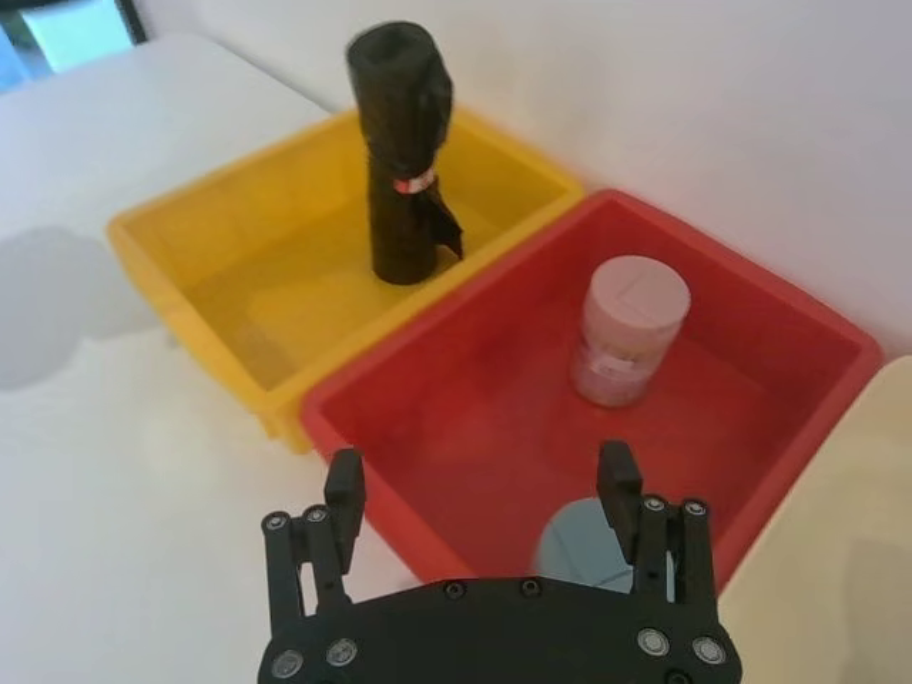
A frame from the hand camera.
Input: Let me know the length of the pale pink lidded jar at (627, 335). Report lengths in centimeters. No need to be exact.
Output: About 9 cm.
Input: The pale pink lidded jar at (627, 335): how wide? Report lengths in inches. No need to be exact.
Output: About 2 in.
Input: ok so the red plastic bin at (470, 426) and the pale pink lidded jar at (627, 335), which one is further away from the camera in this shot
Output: The red plastic bin.
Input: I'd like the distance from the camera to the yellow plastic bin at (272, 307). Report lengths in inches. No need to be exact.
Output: About 15 in.
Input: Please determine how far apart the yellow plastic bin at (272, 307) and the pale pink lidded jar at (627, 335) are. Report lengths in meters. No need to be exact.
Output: About 0.23 m.
